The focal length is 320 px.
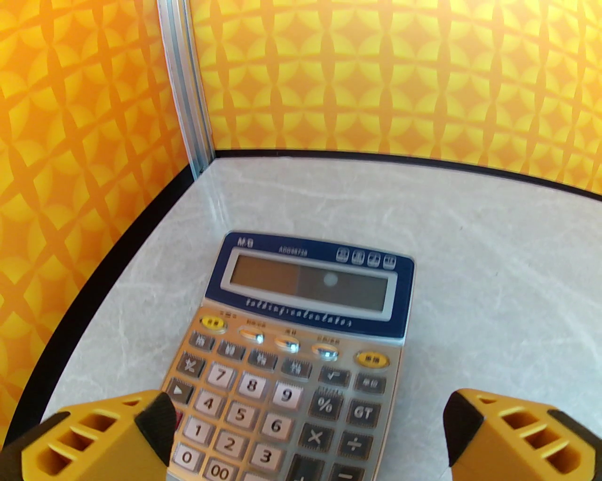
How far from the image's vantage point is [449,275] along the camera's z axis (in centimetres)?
24.5

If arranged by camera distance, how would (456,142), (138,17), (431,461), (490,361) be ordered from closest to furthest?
(431,461)
(490,361)
(138,17)
(456,142)

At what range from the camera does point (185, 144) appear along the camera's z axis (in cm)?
44.5

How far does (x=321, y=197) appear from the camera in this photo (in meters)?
0.342

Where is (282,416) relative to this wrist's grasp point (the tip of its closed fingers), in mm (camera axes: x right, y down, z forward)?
(-4, 43, 63)

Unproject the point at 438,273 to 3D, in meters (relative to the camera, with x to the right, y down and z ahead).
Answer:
(0.117, 0.018, 0.248)

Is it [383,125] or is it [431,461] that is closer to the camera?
[431,461]

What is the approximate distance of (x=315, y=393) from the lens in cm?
16.3

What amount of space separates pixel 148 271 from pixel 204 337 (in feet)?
0.403

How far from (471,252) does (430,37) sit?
27.2cm

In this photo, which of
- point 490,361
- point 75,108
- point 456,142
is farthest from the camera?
point 456,142

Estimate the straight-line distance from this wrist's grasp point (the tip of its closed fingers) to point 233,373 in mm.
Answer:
93

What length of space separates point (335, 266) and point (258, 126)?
1.040 ft

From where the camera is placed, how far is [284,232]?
30.2cm

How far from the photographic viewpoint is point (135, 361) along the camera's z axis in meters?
0.205

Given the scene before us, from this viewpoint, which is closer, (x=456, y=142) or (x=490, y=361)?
(x=490, y=361)

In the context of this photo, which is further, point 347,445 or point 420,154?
point 420,154

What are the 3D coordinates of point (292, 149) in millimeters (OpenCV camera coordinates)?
(-11, -154, 456)

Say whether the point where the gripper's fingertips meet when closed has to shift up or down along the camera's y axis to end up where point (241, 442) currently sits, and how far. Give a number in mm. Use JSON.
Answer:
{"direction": "down", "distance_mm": 57}

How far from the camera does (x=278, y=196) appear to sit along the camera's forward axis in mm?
349

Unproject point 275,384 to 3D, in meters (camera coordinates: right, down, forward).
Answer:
(-0.014, 0.075, 0.168)

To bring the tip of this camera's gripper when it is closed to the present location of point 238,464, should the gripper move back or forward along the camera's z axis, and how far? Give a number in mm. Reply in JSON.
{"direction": "forward", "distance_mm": 45}

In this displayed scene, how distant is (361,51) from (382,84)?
0.170ft

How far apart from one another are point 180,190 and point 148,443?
1.418 feet

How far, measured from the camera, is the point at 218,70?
0.388 metres

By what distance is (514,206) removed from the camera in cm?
30.9

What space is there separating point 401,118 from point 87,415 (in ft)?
1.446
